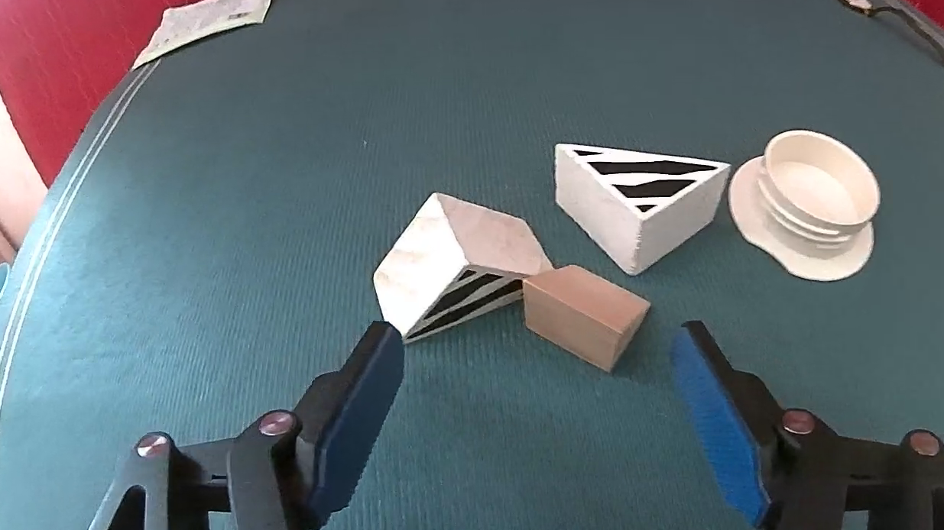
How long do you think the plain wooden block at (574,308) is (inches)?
Looks like 1.3 inches.
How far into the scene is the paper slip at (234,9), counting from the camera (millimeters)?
It's roughly 327 millimeters from the lens.
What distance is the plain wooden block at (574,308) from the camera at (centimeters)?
Roughly 12.3 centimeters.
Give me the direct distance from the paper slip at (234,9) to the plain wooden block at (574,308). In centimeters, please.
My estimate is 40.0 centimeters.
